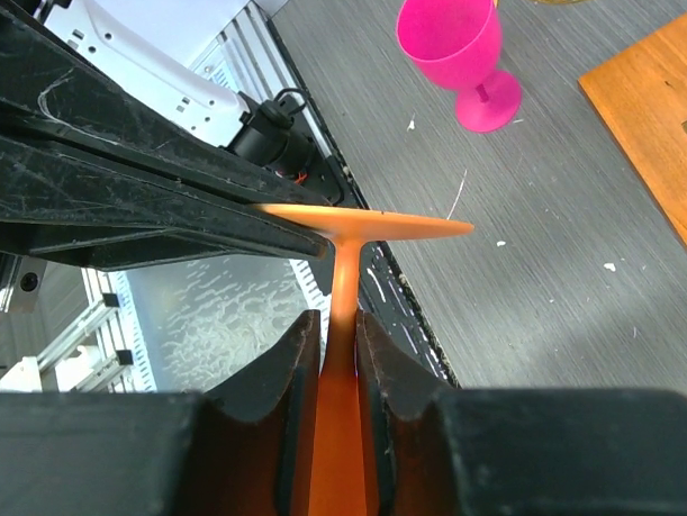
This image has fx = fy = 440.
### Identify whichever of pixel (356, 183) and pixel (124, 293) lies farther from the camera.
Pixel (124, 293)

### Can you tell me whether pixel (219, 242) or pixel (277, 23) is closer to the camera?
Pixel (219, 242)

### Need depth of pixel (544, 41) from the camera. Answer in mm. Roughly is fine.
About 488 millimeters

